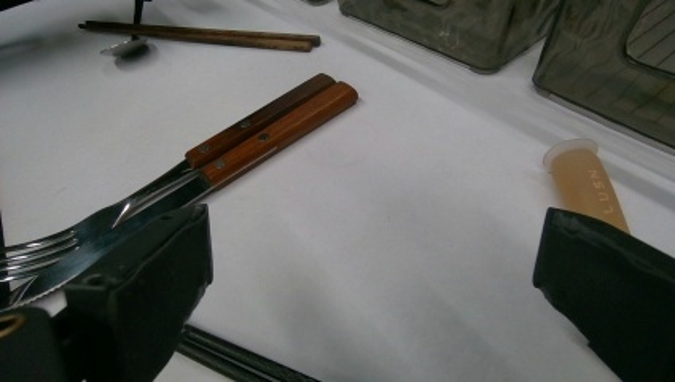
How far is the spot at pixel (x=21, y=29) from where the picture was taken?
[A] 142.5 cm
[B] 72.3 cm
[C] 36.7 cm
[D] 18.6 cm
C

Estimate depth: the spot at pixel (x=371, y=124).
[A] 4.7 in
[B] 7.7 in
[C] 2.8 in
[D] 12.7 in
B

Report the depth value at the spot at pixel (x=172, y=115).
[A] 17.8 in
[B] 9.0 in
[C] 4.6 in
B

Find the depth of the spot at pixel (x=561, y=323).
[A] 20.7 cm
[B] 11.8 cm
B

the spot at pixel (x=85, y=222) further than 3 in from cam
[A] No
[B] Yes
B

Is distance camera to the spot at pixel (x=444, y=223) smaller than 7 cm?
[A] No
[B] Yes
A

